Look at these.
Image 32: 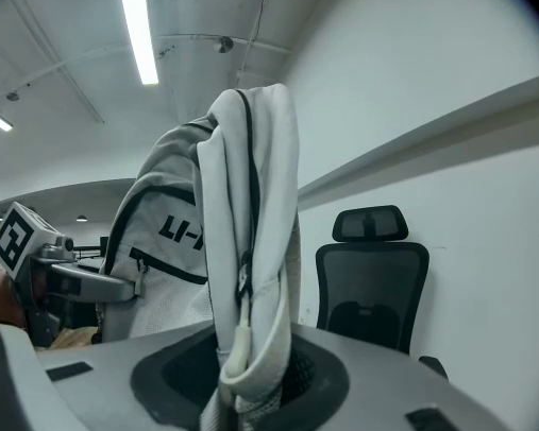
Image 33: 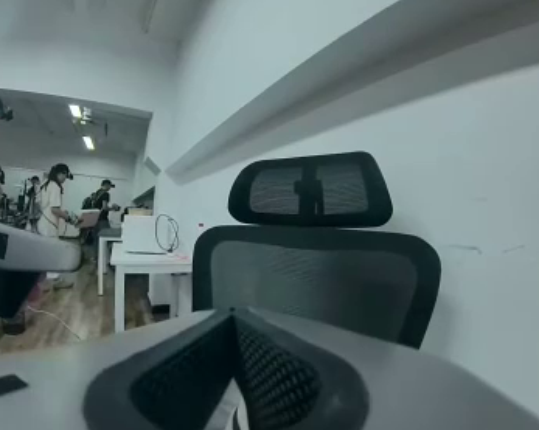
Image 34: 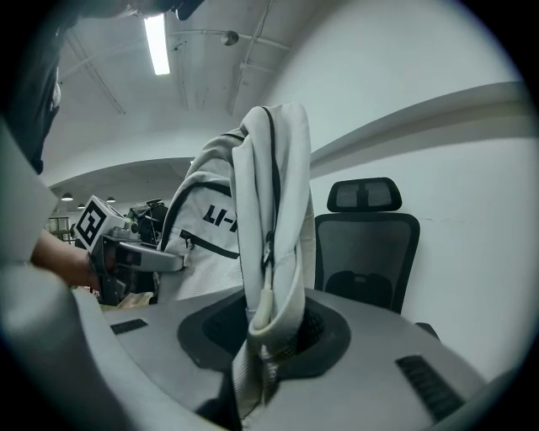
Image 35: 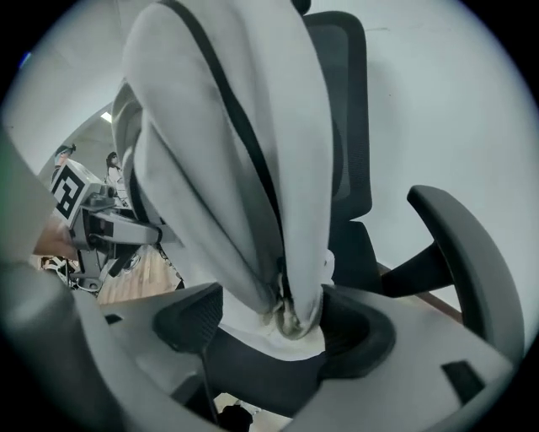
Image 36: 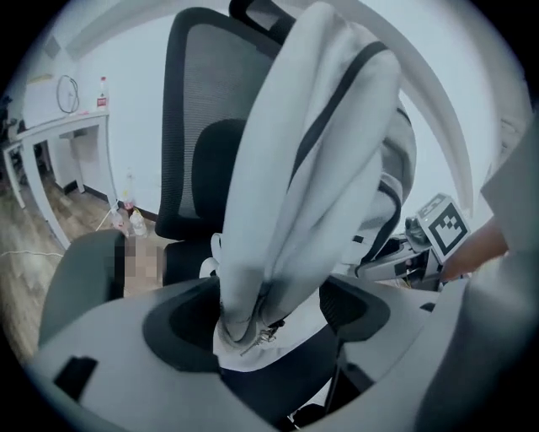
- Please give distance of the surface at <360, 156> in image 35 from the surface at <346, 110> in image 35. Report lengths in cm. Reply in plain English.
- It's about 9.7 centimeters.
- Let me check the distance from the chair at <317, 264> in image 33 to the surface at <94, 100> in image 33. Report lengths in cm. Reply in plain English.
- Close to 245.6 centimeters.
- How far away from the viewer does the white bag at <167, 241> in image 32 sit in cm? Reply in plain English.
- It's 17.7 centimeters away.
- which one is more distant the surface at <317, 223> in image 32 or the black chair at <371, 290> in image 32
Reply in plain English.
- The surface at <317, 223> in image 32 is the farther one.
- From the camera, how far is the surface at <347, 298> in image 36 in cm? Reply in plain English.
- 6.9 centimeters from the camera.
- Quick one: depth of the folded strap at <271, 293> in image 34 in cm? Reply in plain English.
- Roughly 7.1 centimeters.
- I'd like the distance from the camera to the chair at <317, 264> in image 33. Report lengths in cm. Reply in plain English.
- About 49.1 centimeters from the camera.
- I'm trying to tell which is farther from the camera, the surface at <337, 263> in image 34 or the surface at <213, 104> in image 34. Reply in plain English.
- The more distant is the surface at <213, 104> in image 34.
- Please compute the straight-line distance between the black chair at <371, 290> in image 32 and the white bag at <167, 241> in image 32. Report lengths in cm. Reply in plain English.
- Roughly 81.0 centimeters in a straight line.
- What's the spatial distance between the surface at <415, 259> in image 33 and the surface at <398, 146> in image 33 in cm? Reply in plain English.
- About 27.9 centimeters, straight-line.
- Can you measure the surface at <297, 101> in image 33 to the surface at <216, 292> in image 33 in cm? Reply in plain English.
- Estimated: 70.3 centimeters.
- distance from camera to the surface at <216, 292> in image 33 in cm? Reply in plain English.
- Close to 55.0 centimeters.
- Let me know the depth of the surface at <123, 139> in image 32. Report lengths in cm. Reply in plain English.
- Close to 181.0 centimeters.
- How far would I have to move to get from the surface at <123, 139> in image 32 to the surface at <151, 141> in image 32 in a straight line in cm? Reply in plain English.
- Around 45.0 centimeters.
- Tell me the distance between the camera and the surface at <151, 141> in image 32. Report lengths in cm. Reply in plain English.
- The surface at <151, 141> in image 32 sits about 207.7 centimeters away.
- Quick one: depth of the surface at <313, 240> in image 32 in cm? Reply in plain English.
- 143.7 centimeters.
